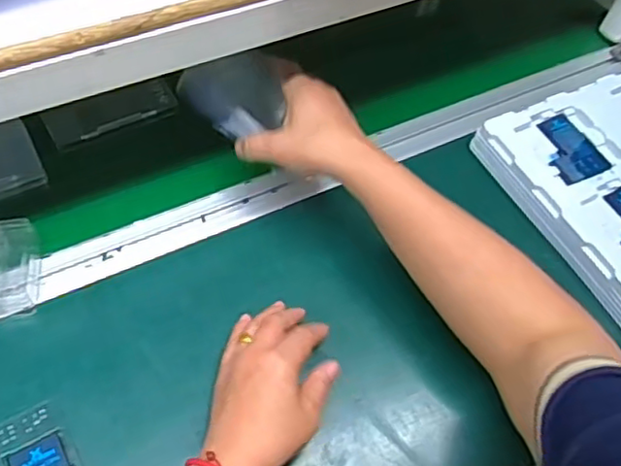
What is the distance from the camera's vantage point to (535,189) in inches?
24.83

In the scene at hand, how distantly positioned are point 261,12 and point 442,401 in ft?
1.108

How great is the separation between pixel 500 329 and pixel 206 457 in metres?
0.236

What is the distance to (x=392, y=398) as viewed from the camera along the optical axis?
21.02 inches

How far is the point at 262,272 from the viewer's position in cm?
59.0

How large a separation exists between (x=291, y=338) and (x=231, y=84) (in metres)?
0.259

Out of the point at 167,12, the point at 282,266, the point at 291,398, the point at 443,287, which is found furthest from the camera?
the point at 282,266

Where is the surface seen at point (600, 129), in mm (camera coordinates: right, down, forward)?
(303, -110, 689)

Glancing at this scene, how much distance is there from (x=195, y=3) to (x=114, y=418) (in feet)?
1.023

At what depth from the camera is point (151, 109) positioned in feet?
2.151

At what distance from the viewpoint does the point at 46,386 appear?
1.625ft

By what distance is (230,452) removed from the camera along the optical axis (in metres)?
0.436

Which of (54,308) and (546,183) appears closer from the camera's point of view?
(54,308)

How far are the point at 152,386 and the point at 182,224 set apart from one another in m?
0.160

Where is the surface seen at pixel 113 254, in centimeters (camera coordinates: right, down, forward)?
(-17.8, 1.9, 56.6)

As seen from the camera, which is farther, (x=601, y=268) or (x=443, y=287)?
(x=601, y=268)

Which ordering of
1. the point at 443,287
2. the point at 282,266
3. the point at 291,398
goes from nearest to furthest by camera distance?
the point at 291,398 → the point at 443,287 → the point at 282,266

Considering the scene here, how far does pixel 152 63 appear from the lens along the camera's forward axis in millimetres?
455

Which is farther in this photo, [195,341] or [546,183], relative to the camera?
[546,183]

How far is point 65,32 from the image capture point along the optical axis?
15.23 inches

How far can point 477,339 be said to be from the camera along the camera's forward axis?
513 mm

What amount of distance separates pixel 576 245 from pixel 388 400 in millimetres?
233

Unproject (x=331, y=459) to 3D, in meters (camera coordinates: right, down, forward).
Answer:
(0.015, 0.172, 0.498)
